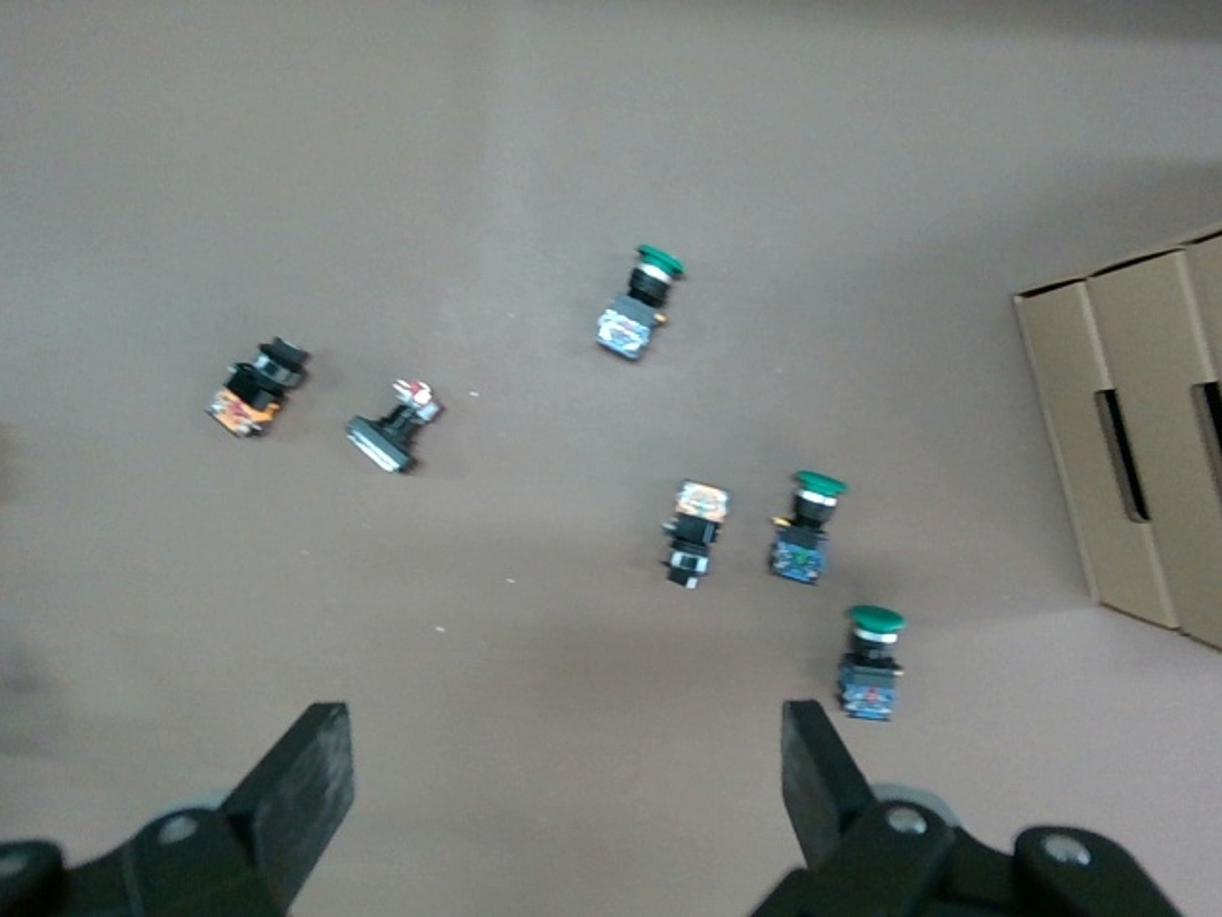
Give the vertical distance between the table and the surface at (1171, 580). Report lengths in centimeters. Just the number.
9.0
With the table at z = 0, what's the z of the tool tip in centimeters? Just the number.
39.8
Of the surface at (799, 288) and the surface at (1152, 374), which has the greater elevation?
surface at (1152, 374)
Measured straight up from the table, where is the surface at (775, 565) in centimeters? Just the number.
1.9
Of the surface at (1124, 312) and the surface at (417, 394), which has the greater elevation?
surface at (1124, 312)
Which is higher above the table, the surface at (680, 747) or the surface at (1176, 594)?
surface at (1176, 594)
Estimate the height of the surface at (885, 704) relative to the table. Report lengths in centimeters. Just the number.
2.5
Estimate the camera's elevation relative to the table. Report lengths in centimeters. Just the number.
55.8
